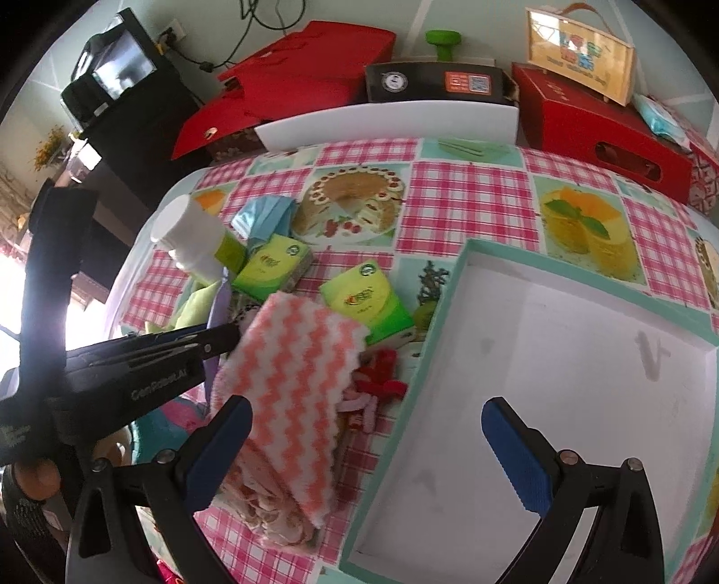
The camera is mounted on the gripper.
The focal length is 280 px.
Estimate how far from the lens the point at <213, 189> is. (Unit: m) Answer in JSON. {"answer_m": 0.351}
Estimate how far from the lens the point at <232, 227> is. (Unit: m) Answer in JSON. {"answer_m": 0.296}
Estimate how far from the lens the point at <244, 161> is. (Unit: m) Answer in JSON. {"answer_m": 0.359}
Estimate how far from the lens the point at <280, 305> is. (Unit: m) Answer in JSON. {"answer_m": 0.153}
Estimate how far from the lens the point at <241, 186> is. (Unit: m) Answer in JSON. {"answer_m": 0.328}
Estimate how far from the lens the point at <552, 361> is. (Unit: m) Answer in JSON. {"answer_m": 0.155}
